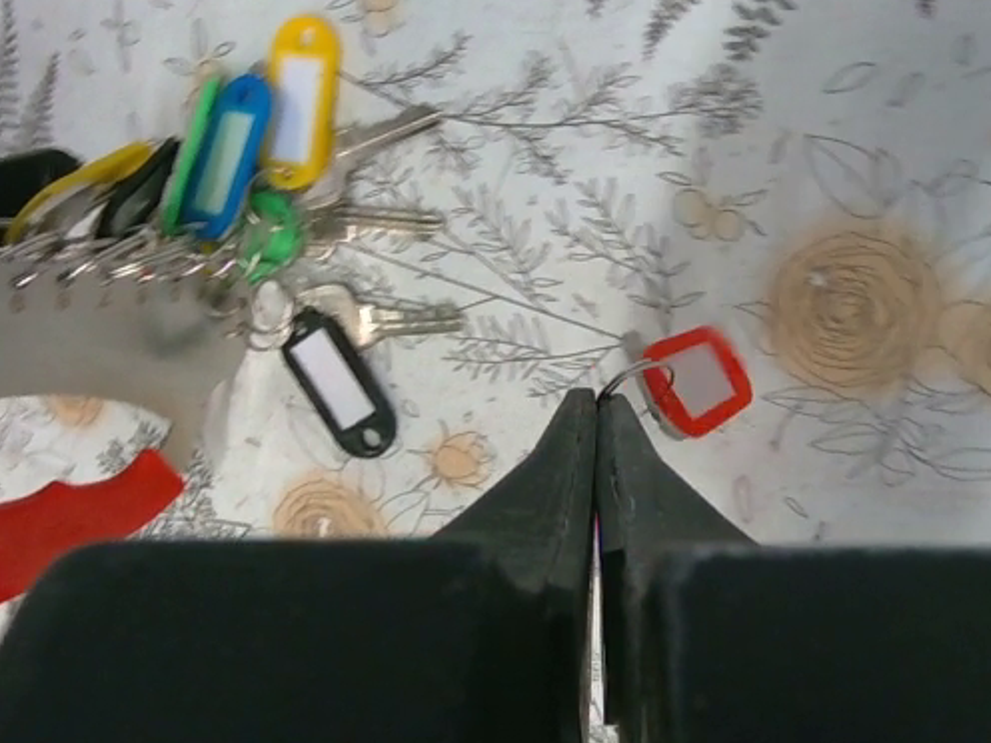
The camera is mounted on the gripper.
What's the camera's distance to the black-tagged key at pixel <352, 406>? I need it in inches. About 9.2 in
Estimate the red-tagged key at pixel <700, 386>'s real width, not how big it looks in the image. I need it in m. About 0.025 m
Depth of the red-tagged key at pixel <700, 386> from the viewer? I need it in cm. About 20.7 cm
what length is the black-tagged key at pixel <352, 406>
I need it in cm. About 4.8 cm
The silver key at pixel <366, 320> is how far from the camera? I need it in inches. About 9.0 in
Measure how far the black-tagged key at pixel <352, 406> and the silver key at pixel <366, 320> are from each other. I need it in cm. About 2.6 cm
